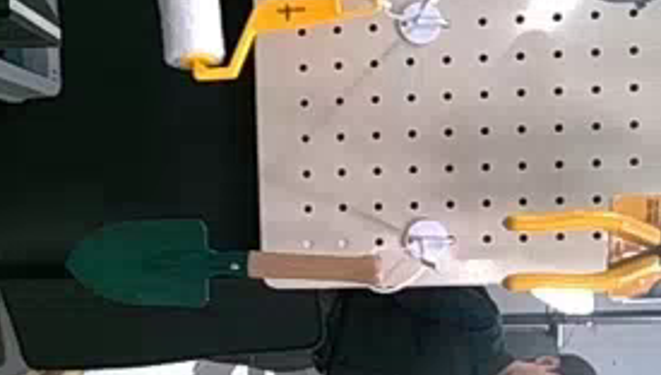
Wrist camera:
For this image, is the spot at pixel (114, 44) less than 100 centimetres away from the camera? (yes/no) Yes
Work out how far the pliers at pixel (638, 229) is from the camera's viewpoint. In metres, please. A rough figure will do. 0.33 metres
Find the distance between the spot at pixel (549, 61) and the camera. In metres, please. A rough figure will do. 0.43 metres
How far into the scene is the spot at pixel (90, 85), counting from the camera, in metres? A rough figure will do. 0.46 metres
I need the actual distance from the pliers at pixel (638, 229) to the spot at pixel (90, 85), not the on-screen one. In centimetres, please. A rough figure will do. 44 centimetres
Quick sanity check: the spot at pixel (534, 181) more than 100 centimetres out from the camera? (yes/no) No
